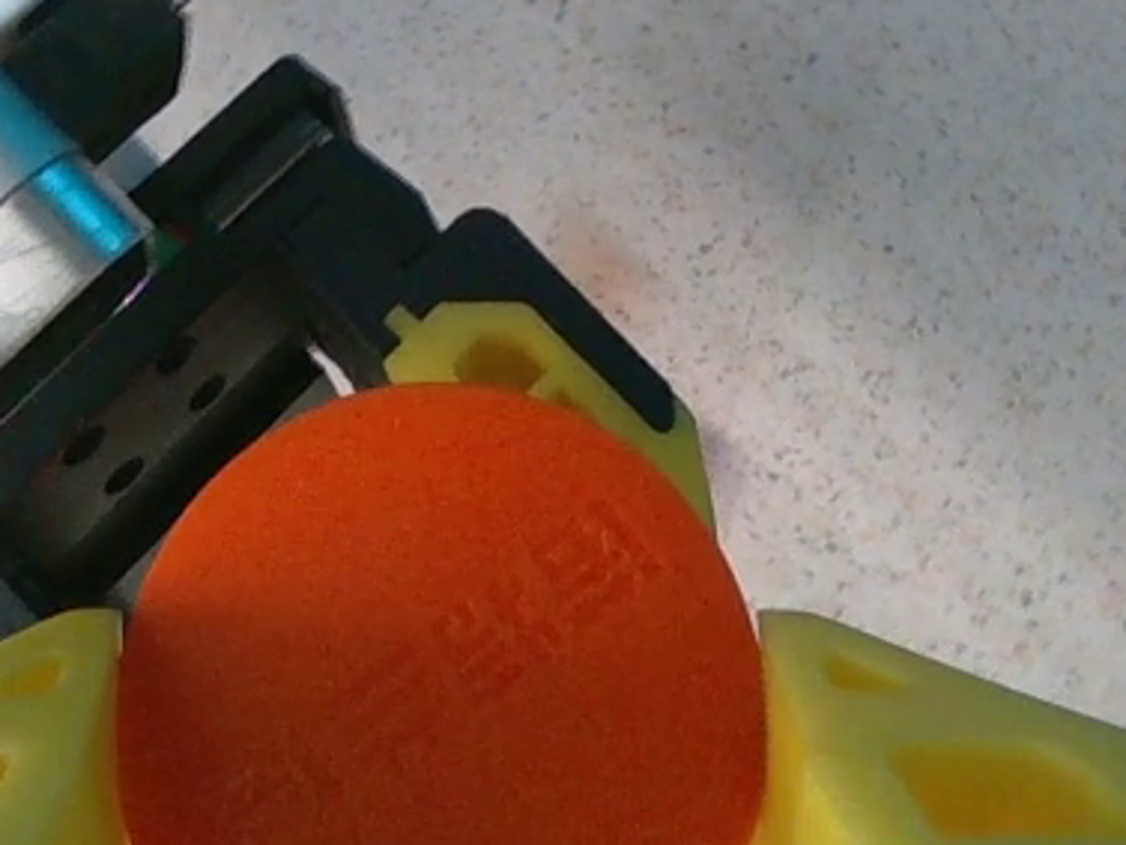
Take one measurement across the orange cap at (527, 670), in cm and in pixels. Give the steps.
True size ~ 4.6 cm
Edges: (123, 670), (760, 670)
Apparent size = 760 - 123 = 637 px
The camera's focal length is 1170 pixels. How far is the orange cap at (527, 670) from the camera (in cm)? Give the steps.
Depth = focal length * true size / apparent size = 1170 * 4.6 / 637 = 8.4 cm
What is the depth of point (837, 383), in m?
0.400
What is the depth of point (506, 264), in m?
0.157
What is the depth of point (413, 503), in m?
0.090
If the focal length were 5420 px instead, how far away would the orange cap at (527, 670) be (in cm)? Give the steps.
Depth = focal length * true size / apparent size = 5420 * 4.6 / 637 = 39.1 cm
